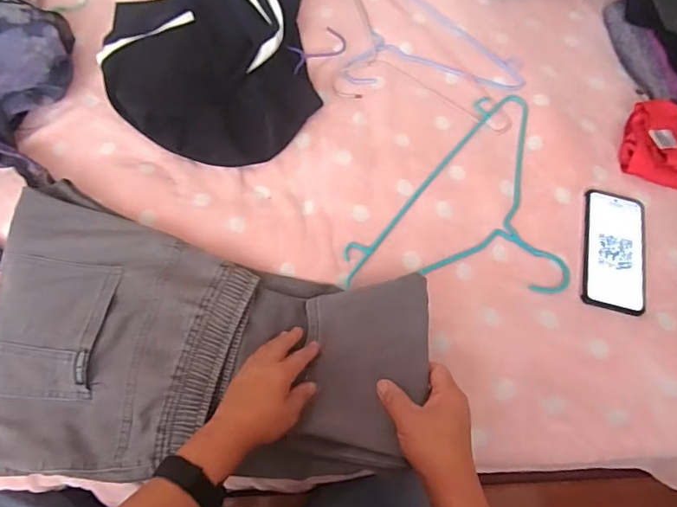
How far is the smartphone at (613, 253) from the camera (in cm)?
63.6
